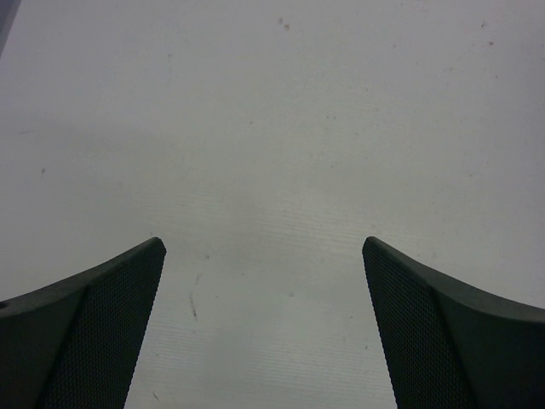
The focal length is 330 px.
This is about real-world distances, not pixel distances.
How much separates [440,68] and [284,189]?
0.814 ft

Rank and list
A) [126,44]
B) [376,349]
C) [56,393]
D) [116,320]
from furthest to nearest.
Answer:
[126,44] > [376,349] > [116,320] > [56,393]

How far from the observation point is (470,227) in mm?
363

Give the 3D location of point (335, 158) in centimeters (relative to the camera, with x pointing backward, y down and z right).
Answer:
(-36.8, -5.4, 6.3)

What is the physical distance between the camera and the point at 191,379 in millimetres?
311

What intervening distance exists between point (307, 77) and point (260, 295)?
0.824 feet

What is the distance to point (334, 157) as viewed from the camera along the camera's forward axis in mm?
368

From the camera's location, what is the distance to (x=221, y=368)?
315 mm

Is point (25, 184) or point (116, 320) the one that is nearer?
point (116, 320)

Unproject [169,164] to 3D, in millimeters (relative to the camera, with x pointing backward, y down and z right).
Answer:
(-352, -46, -116)

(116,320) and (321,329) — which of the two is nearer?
(116,320)

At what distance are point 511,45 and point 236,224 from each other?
0.413 metres

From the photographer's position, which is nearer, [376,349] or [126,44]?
[376,349]

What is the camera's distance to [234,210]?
13.68 inches

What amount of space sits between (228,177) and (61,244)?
7.04 inches

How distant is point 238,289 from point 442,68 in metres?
0.356

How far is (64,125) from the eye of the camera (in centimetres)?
35.2

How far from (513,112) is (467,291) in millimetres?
415

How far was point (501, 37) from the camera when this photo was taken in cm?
41.9

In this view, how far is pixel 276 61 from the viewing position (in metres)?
0.387

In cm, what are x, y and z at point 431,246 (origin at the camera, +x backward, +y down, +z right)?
(-35.5, 4.3, 16.5)

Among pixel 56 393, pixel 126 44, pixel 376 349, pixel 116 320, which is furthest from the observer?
pixel 126 44

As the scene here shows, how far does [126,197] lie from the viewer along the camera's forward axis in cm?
34.2
